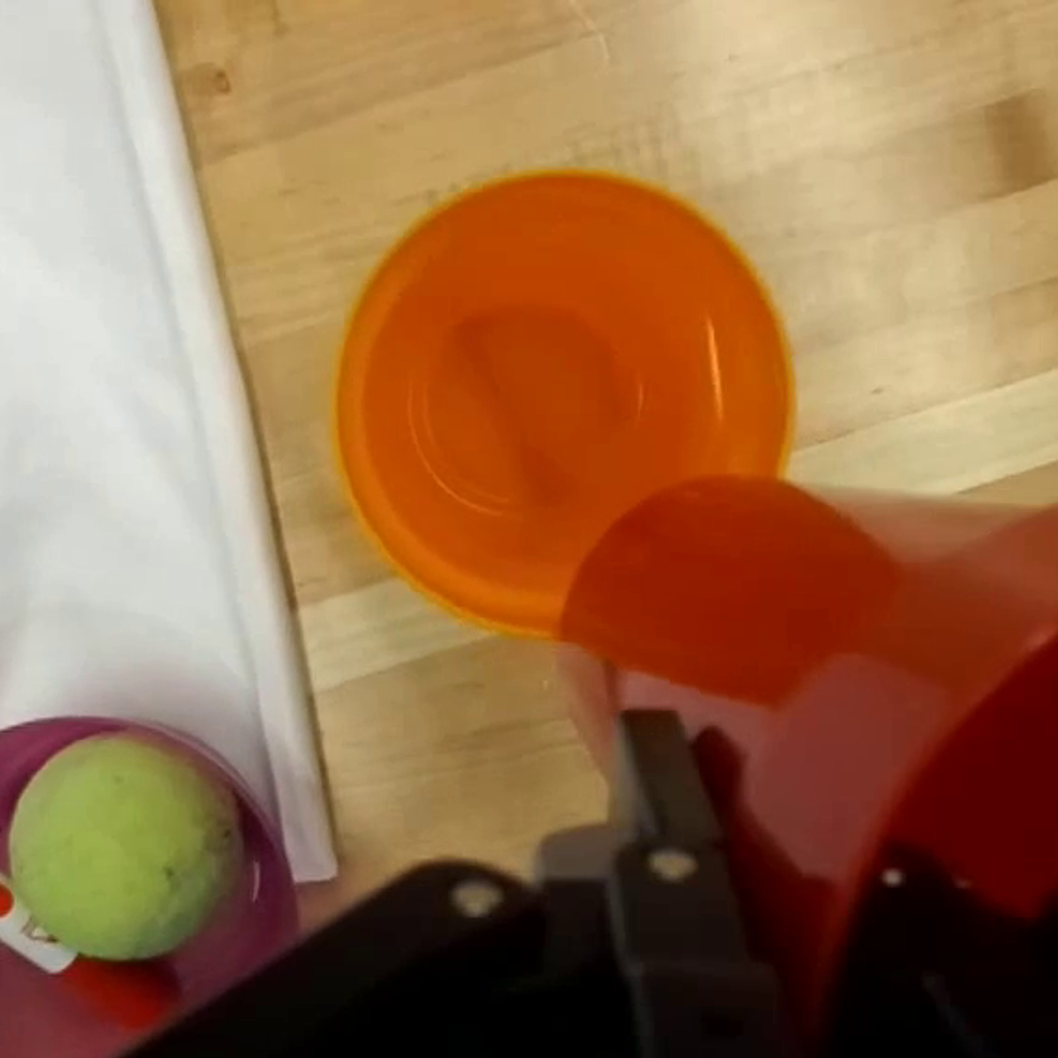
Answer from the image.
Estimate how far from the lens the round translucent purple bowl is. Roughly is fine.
~41 cm
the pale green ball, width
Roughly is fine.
~6 cm
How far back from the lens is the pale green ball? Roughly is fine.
~36 cm
